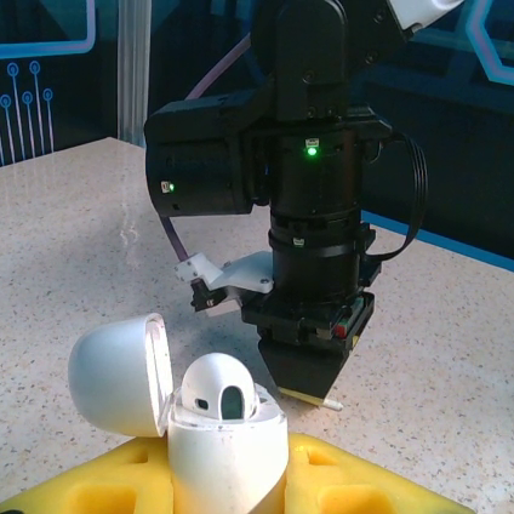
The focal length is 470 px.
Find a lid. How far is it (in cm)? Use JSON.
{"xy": [119, 363], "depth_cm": 7.8}
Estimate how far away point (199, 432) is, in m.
0.07
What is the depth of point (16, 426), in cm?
31.3
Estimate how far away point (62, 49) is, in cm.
69.2
